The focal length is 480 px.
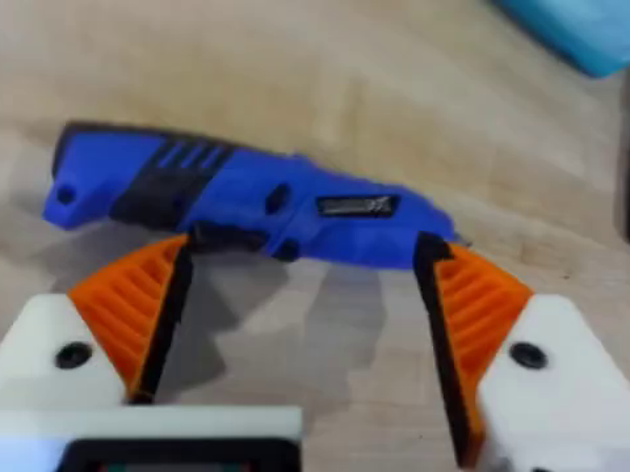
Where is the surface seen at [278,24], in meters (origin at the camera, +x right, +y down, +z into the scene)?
(-0.019, -0.113, 0.253)

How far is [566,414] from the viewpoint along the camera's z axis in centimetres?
10.9

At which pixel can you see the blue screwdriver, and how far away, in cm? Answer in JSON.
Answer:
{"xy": [240, 209], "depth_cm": 19.8}

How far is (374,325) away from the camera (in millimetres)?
285

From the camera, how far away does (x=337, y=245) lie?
0.711 ft

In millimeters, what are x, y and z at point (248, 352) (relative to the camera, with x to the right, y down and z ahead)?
(-34, 59, 244)

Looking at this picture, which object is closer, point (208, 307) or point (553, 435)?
point (553, 435)

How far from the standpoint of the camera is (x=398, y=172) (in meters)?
0.30

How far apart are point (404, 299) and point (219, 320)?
0.388 feet

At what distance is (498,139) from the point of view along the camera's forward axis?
343 millimetres

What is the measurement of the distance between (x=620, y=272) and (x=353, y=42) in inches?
12.04

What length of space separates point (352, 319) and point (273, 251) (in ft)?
0.29

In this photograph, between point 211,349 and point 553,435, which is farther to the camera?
point 211,349

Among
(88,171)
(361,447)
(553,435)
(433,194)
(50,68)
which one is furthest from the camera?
(433,194)

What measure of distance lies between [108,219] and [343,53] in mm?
163

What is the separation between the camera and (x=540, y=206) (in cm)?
36.5

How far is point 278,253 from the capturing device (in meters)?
0.21

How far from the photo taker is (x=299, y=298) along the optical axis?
260 millimetres
